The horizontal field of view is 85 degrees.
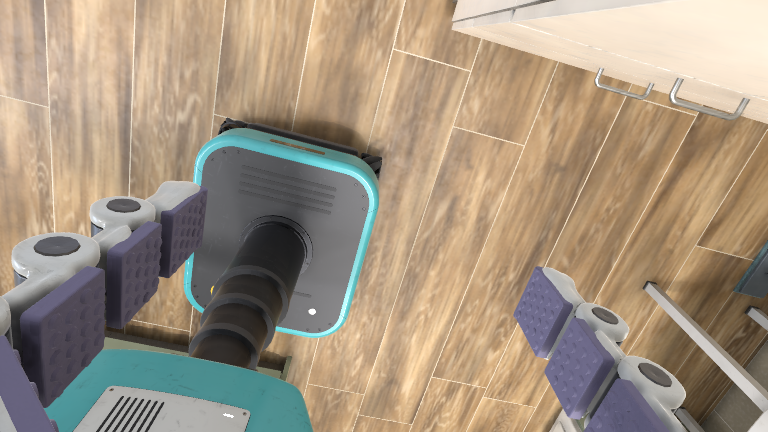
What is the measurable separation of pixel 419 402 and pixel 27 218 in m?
1.516

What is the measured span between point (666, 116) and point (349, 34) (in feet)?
3.131

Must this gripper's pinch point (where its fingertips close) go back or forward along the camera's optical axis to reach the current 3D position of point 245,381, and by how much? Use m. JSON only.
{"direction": "forward", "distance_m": 0.428}

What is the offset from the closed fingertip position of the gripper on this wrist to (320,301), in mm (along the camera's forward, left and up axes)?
(1040, 176, -230)

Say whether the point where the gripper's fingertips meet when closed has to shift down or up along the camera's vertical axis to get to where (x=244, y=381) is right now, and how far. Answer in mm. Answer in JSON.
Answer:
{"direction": "down", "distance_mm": 215}

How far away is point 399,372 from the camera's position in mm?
1604

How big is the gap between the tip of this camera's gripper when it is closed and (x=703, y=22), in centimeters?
29.4

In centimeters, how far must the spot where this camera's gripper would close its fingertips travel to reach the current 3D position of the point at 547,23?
45.3

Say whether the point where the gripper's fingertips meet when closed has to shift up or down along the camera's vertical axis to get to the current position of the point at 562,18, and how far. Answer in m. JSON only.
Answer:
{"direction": "up", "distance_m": 0.213}

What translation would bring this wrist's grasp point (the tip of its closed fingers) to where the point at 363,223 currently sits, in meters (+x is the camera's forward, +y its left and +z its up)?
(0.947, 0.049, -0.006)

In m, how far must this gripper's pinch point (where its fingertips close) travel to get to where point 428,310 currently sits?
1.392

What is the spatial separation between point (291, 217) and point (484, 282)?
72.9 cm

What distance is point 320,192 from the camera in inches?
41.78

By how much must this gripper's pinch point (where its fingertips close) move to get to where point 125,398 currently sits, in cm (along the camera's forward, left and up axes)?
(35.7, 30.9, -20.7)

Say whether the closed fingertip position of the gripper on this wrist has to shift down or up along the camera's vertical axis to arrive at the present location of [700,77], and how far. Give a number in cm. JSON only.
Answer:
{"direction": "up", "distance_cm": 20.2}

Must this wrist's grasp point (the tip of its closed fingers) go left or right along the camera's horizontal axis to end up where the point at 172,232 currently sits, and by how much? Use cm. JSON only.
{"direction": "left", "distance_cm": 5.6}

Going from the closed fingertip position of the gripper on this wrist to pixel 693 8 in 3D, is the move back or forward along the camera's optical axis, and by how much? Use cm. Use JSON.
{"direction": "forward", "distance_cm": 10.6}

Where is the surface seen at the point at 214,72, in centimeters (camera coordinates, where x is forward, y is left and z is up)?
(117.2, 47.6, 40.3)

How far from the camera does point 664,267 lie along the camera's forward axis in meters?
1.434

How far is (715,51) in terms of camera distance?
365 mm
